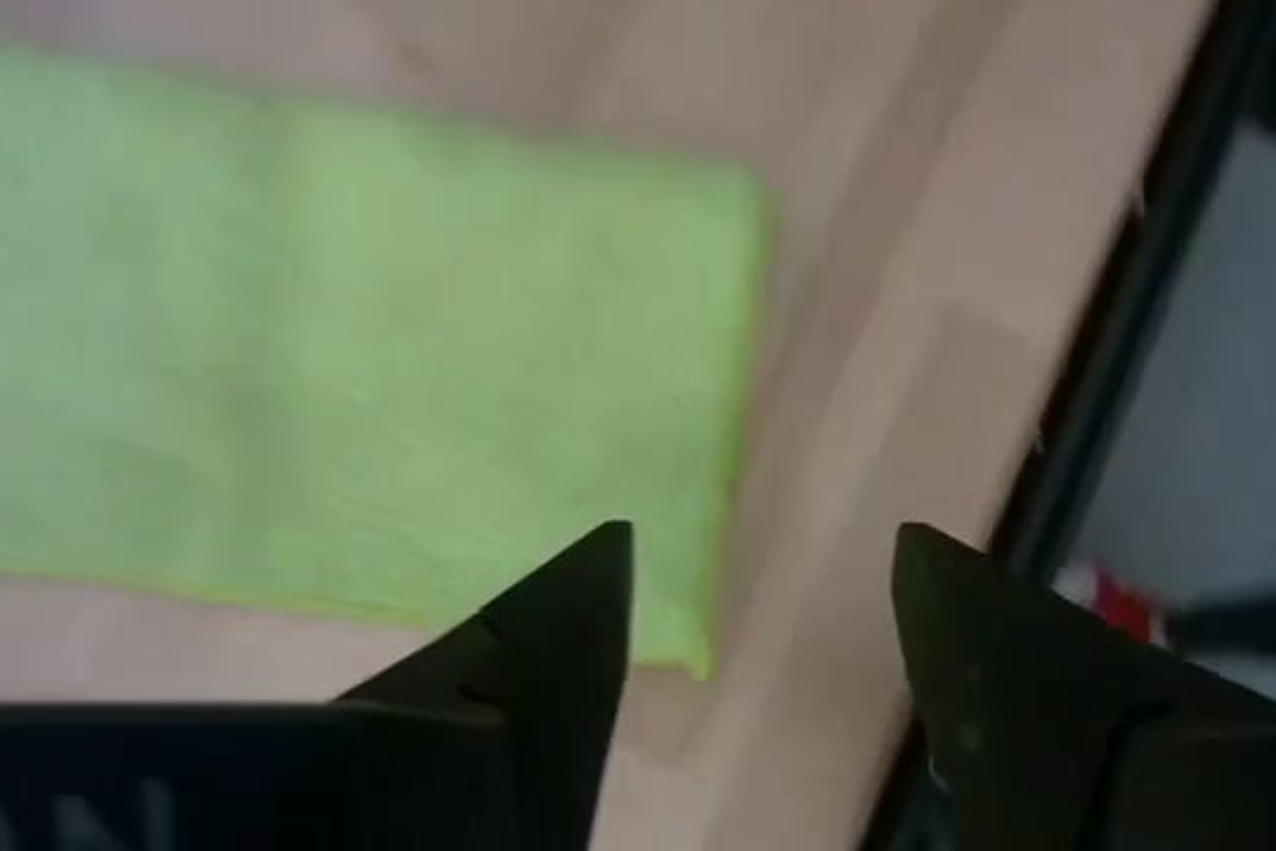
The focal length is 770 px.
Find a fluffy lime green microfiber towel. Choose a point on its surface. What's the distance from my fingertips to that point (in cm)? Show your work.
Where the fingertips would meet: pixel (767, 567), depth ≈ 11.0 cm
Fluffy lime green microfiber towel: pixel (341, 332), depth ≈ 23.9 cm
Forward = object depth - fingertip depth = 23.9 - 11.0 = 12.9 cm
Right of the fingertips ≈ -12.1 cm
Down from the fingertips ≈ -5.1 cm
Total distance = √(forward² + right² + down²) = √(12.9² + (-12.1)² + (-5.1)²) = 18.4 cm
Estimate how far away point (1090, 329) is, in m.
0.28
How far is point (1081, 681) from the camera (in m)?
0.06
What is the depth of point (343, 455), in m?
0.24
